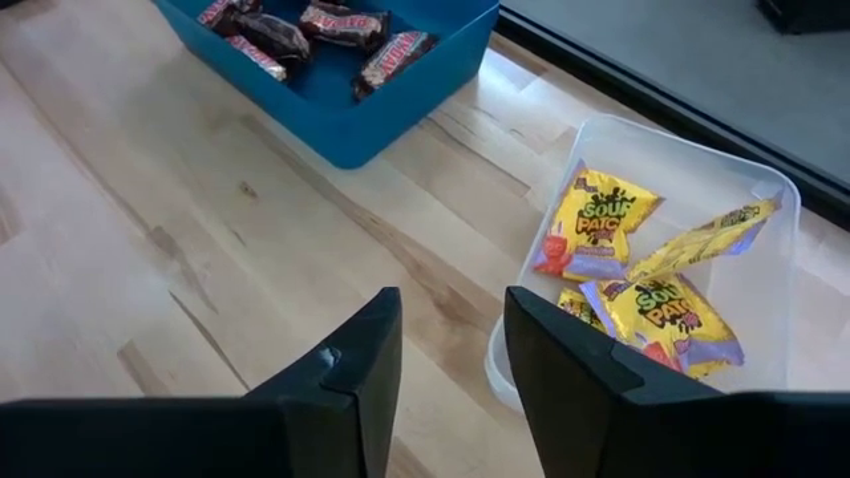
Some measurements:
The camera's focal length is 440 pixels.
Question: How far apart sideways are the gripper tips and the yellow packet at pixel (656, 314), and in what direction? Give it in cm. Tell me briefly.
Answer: My estimate is 12.0 centimetres to the right.

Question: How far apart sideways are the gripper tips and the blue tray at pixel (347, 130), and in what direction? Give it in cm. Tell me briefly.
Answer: My estimate is 6.2 centimetres to the left.

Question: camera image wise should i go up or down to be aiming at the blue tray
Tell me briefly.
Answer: I'd say up.

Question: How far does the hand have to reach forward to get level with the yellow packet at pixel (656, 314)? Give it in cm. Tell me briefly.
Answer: Roughly 11.6 centimetres.

